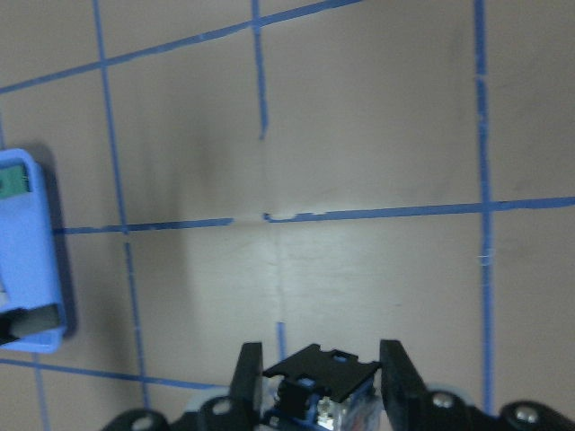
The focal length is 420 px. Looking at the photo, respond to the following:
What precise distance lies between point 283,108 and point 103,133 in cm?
28.4

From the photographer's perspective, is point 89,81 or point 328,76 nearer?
point 328,76

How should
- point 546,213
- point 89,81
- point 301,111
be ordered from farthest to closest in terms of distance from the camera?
point 89,81, point 301,111, point 546,213

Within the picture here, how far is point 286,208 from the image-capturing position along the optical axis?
520mm

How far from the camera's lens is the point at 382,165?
469 mm

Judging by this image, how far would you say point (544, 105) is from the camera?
1.325 ft

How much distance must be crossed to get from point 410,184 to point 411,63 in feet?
0.422

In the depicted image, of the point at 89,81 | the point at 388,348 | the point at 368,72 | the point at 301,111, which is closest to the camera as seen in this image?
the point at 388,348

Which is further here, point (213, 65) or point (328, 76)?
point (213, 65)

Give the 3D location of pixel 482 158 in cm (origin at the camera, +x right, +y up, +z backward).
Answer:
(19.9, 5.9, -43.1)

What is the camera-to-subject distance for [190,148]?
21.96 inches

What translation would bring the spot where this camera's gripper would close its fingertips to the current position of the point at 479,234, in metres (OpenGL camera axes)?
(0.189, 0.037, -0.282)

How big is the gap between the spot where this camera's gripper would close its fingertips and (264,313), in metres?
0.400

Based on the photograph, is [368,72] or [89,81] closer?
[368,72]

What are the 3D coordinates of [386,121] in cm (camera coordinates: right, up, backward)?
(10.7, 10.4, -46.1)

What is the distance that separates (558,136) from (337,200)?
0.231 m

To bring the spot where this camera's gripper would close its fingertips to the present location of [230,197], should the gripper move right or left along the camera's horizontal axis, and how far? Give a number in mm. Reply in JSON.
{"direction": "left", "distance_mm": 89}

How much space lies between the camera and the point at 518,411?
103 millimetres

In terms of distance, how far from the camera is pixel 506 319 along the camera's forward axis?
0.445 metres

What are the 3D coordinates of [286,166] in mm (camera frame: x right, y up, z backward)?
(-4, 60, -512)

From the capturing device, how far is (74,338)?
2.269 feet

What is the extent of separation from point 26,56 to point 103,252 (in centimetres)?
32.9

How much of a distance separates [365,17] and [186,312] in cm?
44.6

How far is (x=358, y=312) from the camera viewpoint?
50.4 centimetres

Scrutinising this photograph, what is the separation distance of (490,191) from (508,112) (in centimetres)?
8.0

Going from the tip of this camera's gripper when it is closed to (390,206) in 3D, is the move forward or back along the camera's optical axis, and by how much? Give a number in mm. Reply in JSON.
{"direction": "forward", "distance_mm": 312}

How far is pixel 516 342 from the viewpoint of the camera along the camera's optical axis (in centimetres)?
44.4
